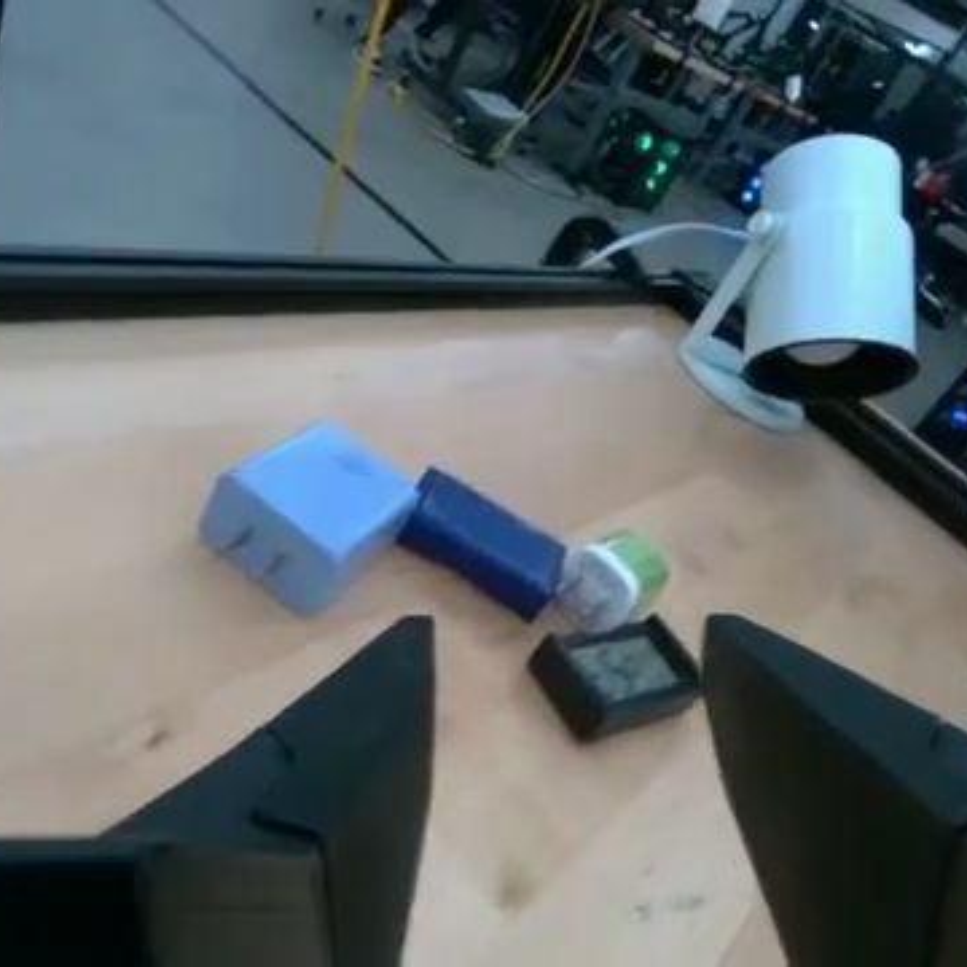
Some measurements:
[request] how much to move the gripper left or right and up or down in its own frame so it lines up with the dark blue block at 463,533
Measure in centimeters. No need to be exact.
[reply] Left: 2 cm and down: 7 cm
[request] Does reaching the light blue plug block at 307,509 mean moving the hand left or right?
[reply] Left
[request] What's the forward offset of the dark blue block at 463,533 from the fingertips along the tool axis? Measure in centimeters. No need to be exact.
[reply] 19 cm
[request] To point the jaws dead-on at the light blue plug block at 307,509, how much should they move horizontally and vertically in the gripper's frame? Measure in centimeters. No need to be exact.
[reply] Left: 6 cm and down: 4 cm
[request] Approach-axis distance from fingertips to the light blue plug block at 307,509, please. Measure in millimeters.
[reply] 150 mm
